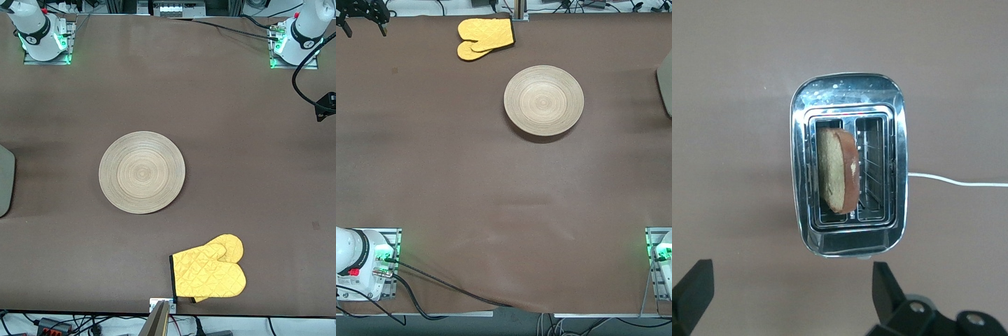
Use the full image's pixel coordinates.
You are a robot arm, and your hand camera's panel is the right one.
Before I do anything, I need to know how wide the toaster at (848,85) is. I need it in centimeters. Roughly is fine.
approximately 16 centimeters

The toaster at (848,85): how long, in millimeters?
approximately 251 millimeters

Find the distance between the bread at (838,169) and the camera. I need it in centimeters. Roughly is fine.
approximately 33 centimeters

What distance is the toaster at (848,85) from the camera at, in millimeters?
approximately 345 millimeters

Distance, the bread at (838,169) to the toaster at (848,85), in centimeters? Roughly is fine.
approximately 11 centimeters

